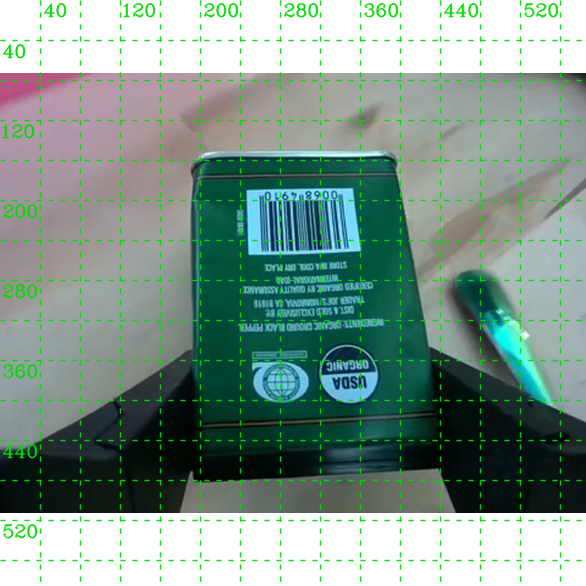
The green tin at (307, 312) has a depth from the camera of 0.09 metres.
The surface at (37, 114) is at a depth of 0.16 metres.
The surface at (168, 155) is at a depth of 0.16 metres.
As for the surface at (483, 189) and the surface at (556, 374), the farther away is the surface at (483, 189).
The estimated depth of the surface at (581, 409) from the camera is 0.14 metres.
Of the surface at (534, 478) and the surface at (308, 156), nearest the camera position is the surface at (534, 478).
